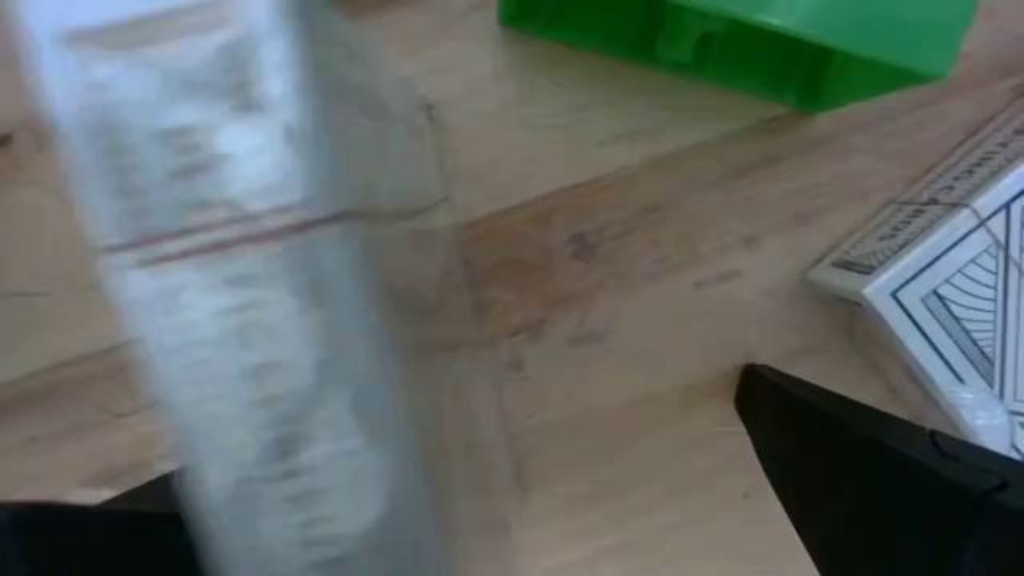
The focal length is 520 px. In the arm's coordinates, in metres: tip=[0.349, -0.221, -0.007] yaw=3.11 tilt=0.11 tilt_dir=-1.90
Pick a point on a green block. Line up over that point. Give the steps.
Green block: pixel (770, 48)
Going straight down, the gripper lands at: (564, 384)
Offset right in the picture ≈ 0.034 m
Offset up in the picture ≈ 0.065 m
Picture right, in the arm's axes = (cos(yaw), sin(yaw)) = (cos(3.11), sin(3.11)) = (-1.000, 0.032)
Picture up, in the arm's axes = (-sin(yaw), cos(yaw)) = (-0.032, -1.000)
Move = offset right × picture right + offset up × picture up = 0.034 × (-1.000, 0.032) + 0.065 × (-0.032, -1.000) = (-0.036, -0.064) m
Goal = tip + move = (0.349, -0.221) + (-0.036, -0.064) = (0.313, -0.285) m
Distance to move = √((-0.036)² + (-0.064)²) = 0.073 m
Lined up to begin with (within 0.02 m)? 0.073 ≥ 0.02, so no
